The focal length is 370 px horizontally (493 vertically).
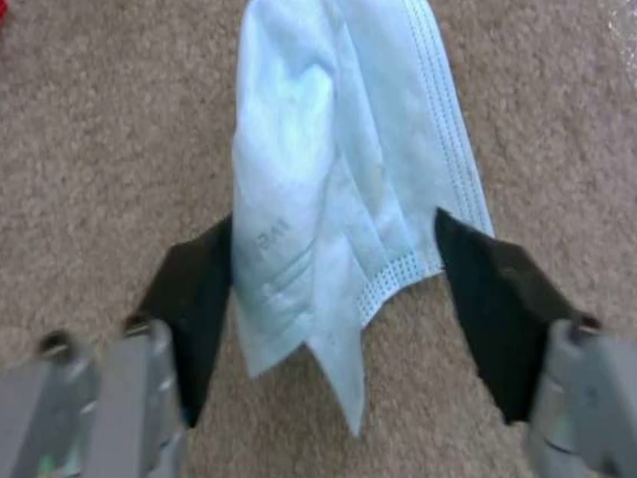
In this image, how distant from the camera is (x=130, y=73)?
0.462 feet

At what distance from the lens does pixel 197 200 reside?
137 millimetres

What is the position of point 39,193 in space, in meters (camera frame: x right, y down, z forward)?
(-0.103, -0.013, 0.134)

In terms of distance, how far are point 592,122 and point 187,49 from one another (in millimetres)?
165

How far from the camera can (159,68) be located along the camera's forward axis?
0.465ft

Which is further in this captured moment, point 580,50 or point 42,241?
point 580,50

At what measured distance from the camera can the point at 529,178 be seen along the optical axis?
0.505 ft

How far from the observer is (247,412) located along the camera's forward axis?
0.449 ft

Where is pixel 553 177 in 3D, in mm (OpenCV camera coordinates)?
(96, -19, 154)

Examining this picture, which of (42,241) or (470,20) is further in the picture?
(470,20)

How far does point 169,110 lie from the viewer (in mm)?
140

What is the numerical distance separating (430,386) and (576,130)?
0.100m

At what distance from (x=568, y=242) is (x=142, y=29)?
181 mm

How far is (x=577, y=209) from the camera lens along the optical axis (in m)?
0.153

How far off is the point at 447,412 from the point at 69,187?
0.156 metres

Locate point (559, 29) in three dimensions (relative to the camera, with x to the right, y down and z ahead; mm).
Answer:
(102, -66, 160)

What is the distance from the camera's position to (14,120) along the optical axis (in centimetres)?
13.7

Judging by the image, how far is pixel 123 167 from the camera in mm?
136

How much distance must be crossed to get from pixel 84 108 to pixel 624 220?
0.215 metres

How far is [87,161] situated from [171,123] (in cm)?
3.3
